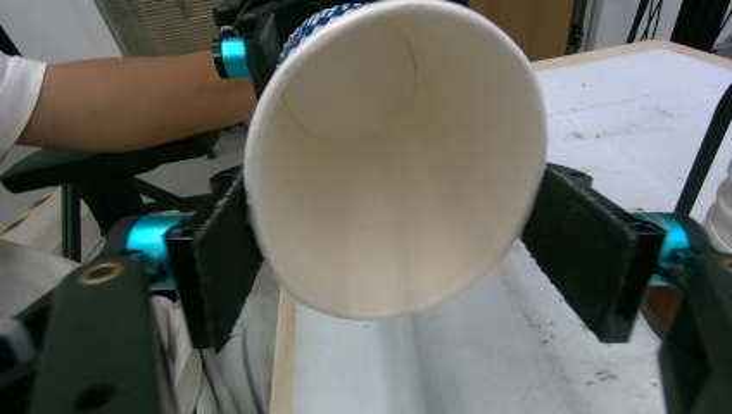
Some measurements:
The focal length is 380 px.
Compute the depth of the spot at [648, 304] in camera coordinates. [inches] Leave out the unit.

8.1

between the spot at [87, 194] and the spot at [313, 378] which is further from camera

spot at [87, 194]

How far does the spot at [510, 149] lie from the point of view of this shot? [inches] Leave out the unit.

4.2

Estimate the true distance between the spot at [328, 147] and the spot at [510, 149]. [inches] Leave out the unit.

3.1

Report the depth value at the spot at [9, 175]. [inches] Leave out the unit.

14.8

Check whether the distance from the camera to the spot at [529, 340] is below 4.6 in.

Nope.

